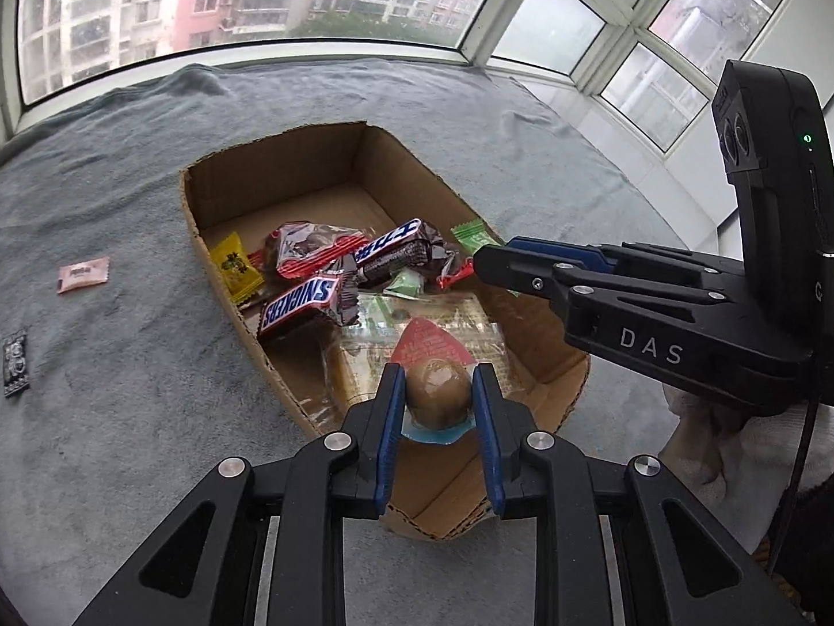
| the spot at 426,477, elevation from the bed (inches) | 0.0 |
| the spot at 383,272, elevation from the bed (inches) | 1.5 |
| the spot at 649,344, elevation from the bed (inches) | 6.3 |
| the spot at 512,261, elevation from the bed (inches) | 4.6 |
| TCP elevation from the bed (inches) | 3.8 |
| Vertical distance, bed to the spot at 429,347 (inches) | 4.0 |
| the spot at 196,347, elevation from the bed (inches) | 0.0 |
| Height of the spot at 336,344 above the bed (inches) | 1.7 |
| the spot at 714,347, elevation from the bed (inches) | 7.0 |
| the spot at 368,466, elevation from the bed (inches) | 5.0 |
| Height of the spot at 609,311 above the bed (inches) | 6.1 |
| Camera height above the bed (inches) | 8.3 |
